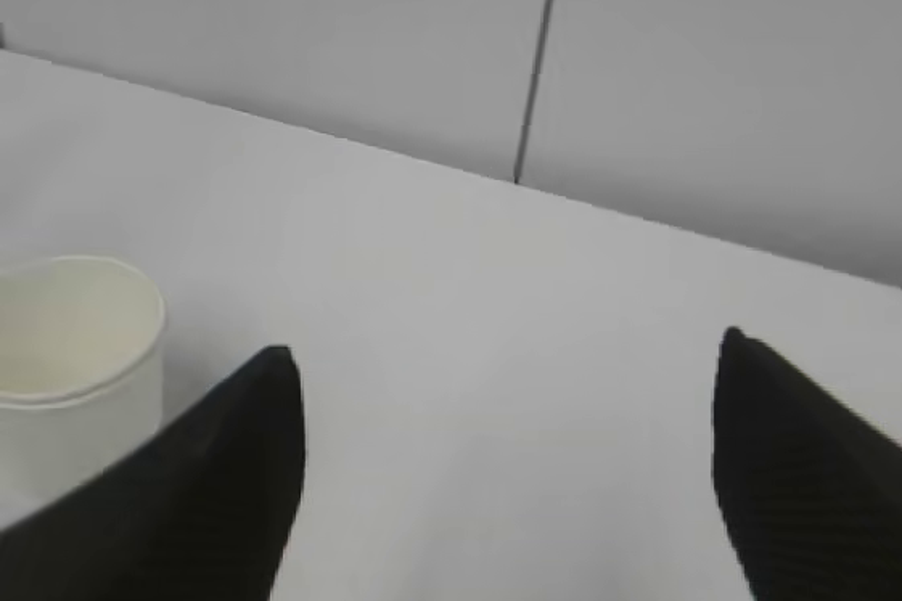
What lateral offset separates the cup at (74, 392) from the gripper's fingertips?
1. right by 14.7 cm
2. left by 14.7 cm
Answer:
2
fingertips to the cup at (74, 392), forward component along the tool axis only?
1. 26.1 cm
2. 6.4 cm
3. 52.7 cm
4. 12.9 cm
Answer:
4
